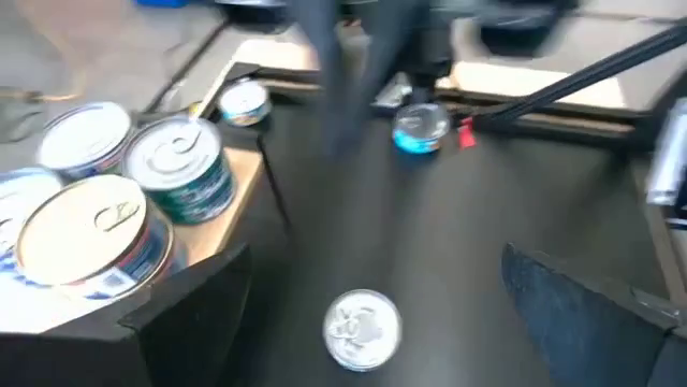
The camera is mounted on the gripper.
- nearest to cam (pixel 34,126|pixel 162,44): pixel 34,126
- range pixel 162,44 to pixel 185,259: 2.344m
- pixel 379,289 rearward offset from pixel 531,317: 0.349m
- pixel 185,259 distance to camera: 0.301m
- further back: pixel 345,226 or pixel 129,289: pixel 345,226
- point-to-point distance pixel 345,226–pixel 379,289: 0.103m
